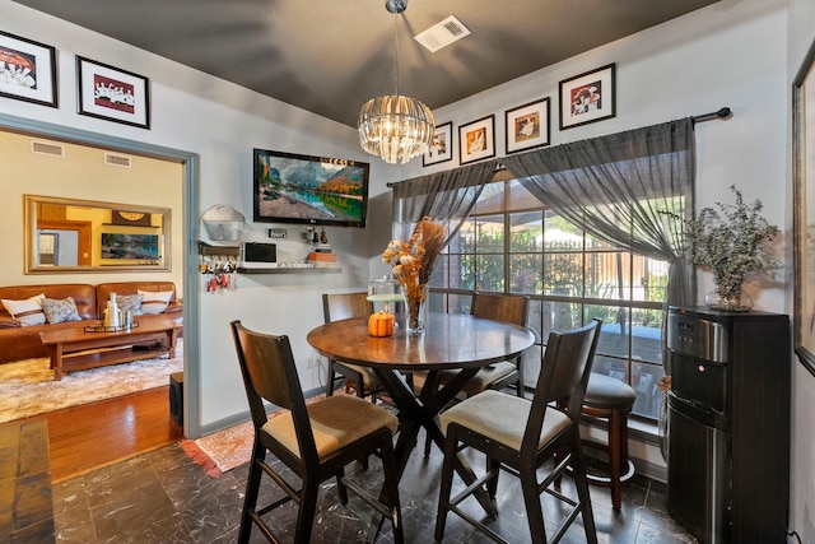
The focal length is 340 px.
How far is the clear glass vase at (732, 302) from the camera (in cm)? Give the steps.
Edges: (704, 300), (753, 300)
Actual span ≈ 23.5 cm
Span in the image = 753 - 704 = 49 px
Distance = focal length · actual span / span in the image = 340 · 23.5 / 49 = 163.1 cm
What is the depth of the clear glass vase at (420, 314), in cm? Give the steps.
Edges: (425, 285), (424, 333)
Actual span ≈ 26.6 cm
Span in the image = √((425 - 424)² + (333 - 285)²) = 48 px
Distance = focal length · actual span / span in the image = 340 · 26.6 / 48 = 188.4 cm
